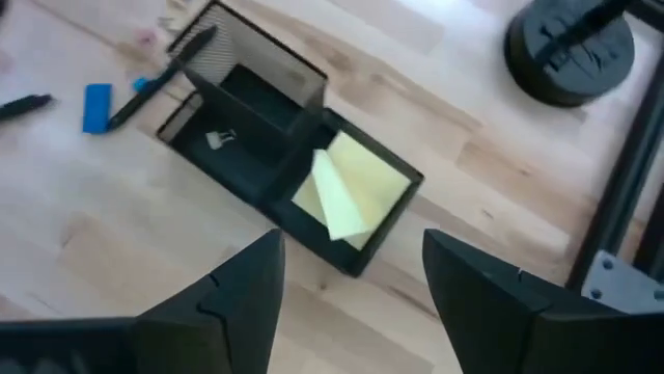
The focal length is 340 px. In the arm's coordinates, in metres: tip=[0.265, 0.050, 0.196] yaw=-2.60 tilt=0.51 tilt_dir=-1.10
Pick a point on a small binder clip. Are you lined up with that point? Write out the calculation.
Small binder clip: at (218, 139)
Spot straight below the gripper: (335, 239)
Offset right in the image ≈ -0.109 m
Offset up in the image ≈ 0.091 m
Image right, in the arm's axes = (cos(yaw), sin(yaw)) = (cos(-2.60), sin(-2.60)) = (-0.857, -0.516)
Image up, in the arm's axes = (-sin(yaw), cos(yaw)) = (0.516, -0.857)
Move = offset right · image right + offset up · image up = -0.109 · (-0.857, -0.516) + 0.091 · (0.516, -0.857) = (0.140, -0.022) m
Target = tip + move = (0.265, 0.050) + (0.140, -0.022) = (0.405, 0.028) m
Length of the move = √(0.140² + (-0.022)²) = 0.142 m
Lined up (within 0.02 m)? 0.142 ≥ 0.02, so no
